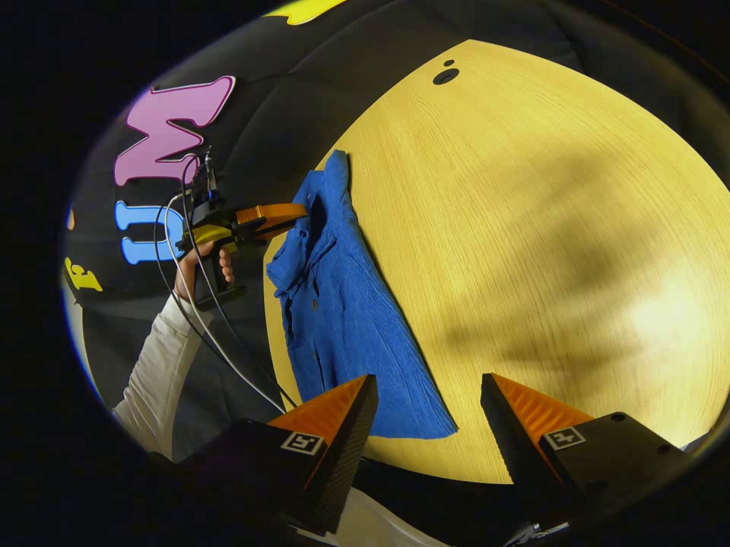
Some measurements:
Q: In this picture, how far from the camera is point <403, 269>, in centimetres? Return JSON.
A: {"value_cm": 28.1}
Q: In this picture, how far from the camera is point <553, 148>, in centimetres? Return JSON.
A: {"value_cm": 13.6}
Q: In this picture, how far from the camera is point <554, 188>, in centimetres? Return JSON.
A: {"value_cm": 13.9}
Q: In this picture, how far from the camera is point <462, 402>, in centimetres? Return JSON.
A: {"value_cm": 19.0}
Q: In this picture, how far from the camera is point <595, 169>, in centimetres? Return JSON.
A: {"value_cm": 10.6}
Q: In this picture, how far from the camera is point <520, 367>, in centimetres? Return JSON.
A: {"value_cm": 15.0}
